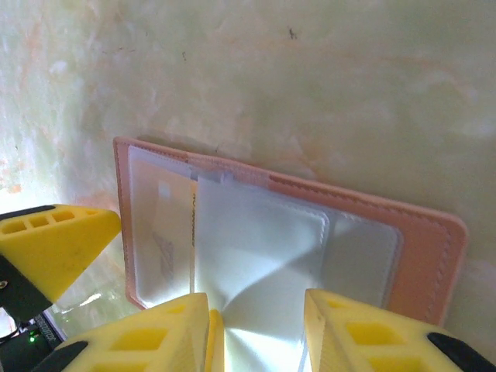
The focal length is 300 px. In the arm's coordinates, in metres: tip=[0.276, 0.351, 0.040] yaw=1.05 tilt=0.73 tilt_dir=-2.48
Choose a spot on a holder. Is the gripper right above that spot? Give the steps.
Holder: at (422, 248)
Where the gripper would land: (290, 280)
Error right in the image ≈ 0.040 m
Error up in the image ≈ 0.019 m
Image right, in the arm's axes = (cos(yaw), sin(yaw)) = (cos(1.05), sin(1.05)) = (0.498, 0.867)
Image up, in the arm's axes = (-sin(yaw), cos(yaw)) = (-0.867, 0.498)
Move = error right × image right + error up × image up = 0.040 × (0.498, 0.867) + 0.019 × (-0.867, 0.498) = (0.003, 0.044) m
Target = tip + move = (0.276, 0.351) + (0.003, 0.044) = (0.279, 0.395) m
Length of the move = √(0.003² + 0.044²) = 0.044 m
Lined up (within 0.02 m)? 0.044 ≥ 0.02, so no
